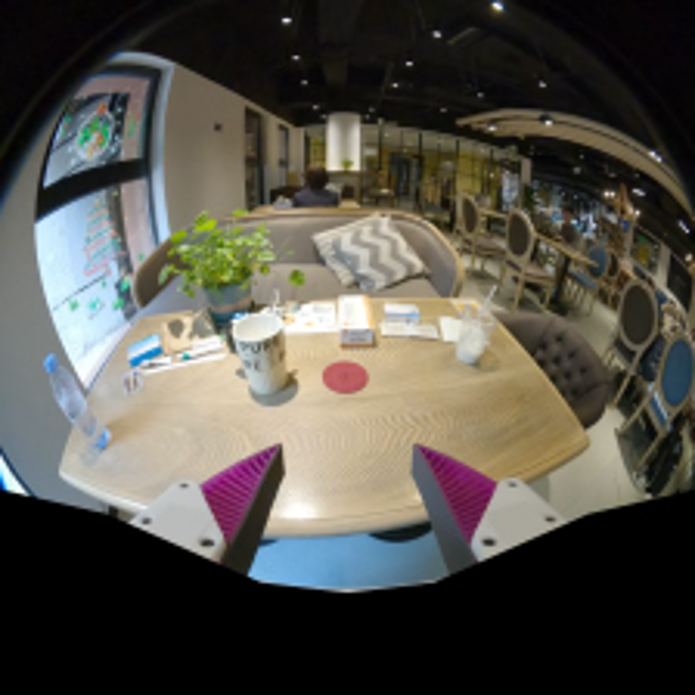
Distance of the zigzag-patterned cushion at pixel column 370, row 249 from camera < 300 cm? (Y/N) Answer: Y
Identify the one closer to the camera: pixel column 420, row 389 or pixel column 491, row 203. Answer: pixel column 420, row 389
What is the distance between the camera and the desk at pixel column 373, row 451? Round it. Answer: 40 cm
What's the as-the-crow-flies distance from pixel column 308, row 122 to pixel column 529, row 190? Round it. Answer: 525 cm
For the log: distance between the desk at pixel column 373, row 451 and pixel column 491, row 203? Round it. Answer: 712 cm
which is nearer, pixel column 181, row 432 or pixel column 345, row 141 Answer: pixel column 181, row 432
